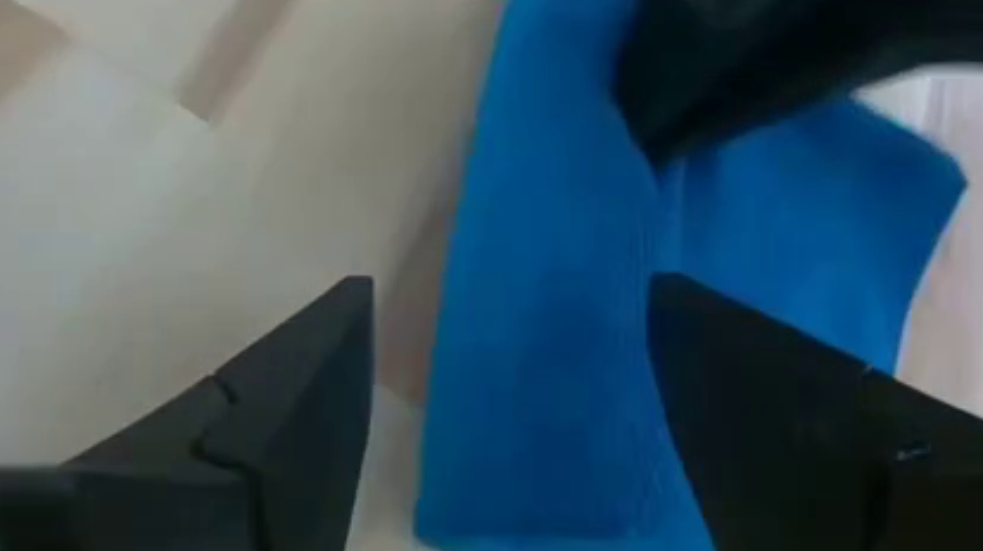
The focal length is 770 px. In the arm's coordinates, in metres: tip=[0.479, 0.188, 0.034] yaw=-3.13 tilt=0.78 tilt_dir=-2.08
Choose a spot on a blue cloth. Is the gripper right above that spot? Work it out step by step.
Blue cloth: at (556, 357)
Where the gripper would land: (387, 327)
Offset right in the picture ≈ 0.029 m
Offset up in the picture ≈ -0.005 m
Picture right, in the arm's axes = (cos(yaw), sin(yaw)) = (cos(-3.13), sin(-3.13)) = (-1.000, -0.012)
Picture up, in the arm's axes = (-sin(yaw), cos(yaw)) = (0.012, -1.000)
Move = offset right × picture right + offset up × picture up = 0.029 × (-1.000, -0.012) + (-0.005) × (0.012, -1.000) = (-0.029, 0.005) m
Target = tip + move = (0.479, 0.188) + (-0.029, 0.005) = (0.450, 0.193) m
Distance to move = √((-0.029)² + 0.005²) = 0.029 m
Lined up (within 0.02 m)? 0.029 ≥ 0.02, so no
